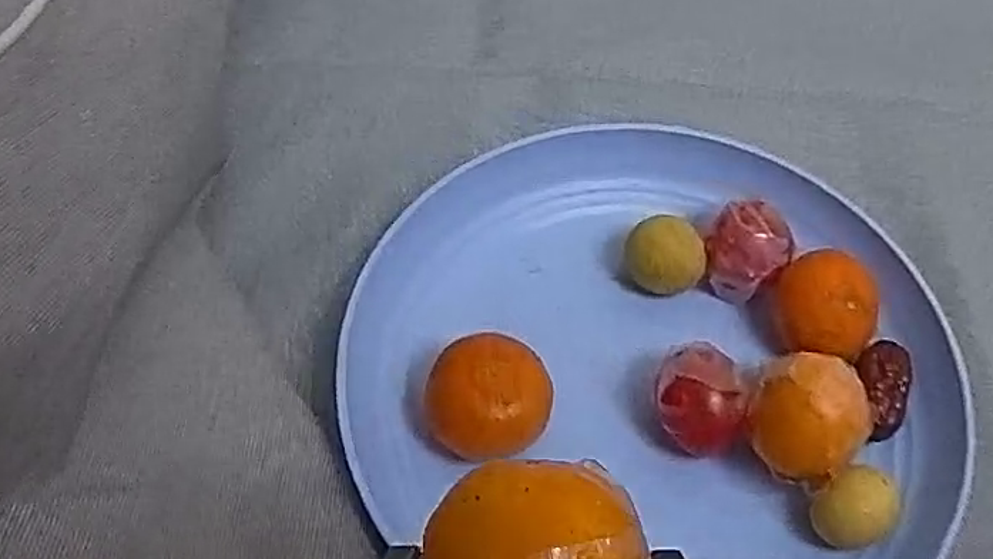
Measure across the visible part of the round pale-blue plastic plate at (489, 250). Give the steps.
Actual size ≈ 20.2 cm
Edge pixels: (350, 297), (978, 426)
Size in pixels = sqrt((978 - 350)^2 + (426 - 297)^2) = 641 px
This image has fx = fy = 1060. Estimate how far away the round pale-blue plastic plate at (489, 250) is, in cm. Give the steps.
Depth = focal length * actual size / size in pixels = 1060 * 20.2 / 641 = 33.4 cm
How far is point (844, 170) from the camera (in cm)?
40.0
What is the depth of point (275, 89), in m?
0.40
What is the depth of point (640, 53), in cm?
42.4
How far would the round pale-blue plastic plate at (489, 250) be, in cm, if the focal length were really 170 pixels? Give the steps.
Depth = focal length * actual size / size in pixels = 170 * 20.2 / 641 = 5.4 cm
